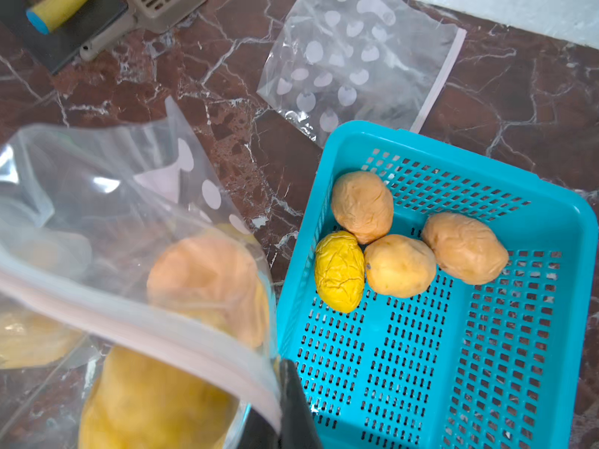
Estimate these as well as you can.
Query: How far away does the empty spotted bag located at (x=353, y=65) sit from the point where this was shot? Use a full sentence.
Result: The camera is separated from the empty spotted bag located at (x=353, y=65) by 0.360 m.
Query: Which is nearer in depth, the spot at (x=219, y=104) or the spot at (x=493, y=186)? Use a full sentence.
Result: Comparing the spot at (x=219, y=104) with the spot at (x=493, y=186), the nearer to the camera is the spot at (x=493, y=186).
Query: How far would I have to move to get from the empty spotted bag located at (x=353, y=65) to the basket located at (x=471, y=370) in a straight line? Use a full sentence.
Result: The segment joining the empty spotted bag located at (x=353, y=65) and the basket located at (x=471, y=370) has a length of 0.384 m.
